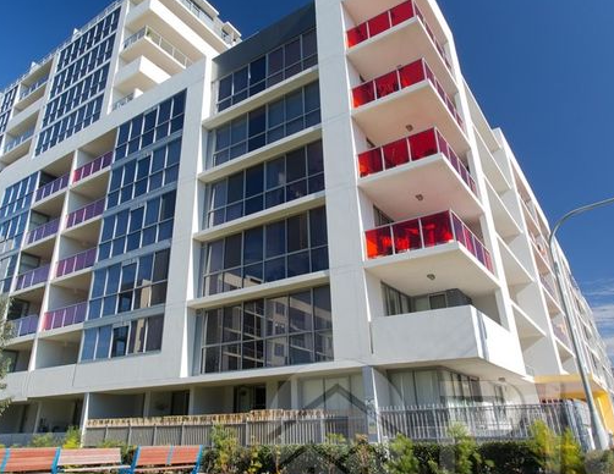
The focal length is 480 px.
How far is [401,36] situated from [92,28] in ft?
101

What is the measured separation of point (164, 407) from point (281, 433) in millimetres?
10079

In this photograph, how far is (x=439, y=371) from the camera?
56.9 feet

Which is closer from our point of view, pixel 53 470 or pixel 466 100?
pixel 53 470

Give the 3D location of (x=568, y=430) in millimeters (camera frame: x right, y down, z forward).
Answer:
(6626, 4922, 12501)

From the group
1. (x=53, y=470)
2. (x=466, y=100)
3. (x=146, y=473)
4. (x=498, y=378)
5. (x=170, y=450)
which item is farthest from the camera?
(x=466, y=100)

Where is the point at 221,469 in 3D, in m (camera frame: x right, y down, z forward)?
(-2.91, 7.95, 16.34)

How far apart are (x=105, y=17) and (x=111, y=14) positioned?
83cm

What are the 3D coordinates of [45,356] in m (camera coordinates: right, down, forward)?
(-15.59, 7.12, 28.05)

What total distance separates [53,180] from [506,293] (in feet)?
104

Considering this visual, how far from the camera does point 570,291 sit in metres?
44.9

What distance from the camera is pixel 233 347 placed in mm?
20169

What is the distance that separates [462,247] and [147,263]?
51.2ft

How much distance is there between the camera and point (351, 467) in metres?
14.1

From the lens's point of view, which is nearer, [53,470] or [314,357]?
[53,470]

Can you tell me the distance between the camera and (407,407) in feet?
49.9

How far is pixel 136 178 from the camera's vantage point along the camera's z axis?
27311 millimetres

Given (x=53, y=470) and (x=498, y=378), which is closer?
(x=53, y=470)

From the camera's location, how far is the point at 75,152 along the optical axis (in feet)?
106

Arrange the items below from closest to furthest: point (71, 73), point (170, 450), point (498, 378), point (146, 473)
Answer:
1. point (170, 450)
2. point (146, 473)
3. point (498, 378)
4. point (71, 73)

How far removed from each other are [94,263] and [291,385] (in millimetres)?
14627

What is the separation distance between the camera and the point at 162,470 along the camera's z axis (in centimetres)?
1674

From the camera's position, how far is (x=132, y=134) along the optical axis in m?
29.1
